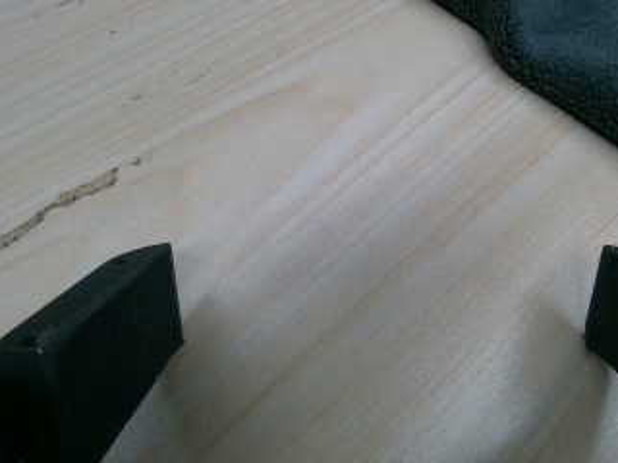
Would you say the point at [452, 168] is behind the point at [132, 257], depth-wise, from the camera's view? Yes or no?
yes

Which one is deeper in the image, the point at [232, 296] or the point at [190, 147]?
point at [190, 147]

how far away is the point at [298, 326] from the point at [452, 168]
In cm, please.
6.1

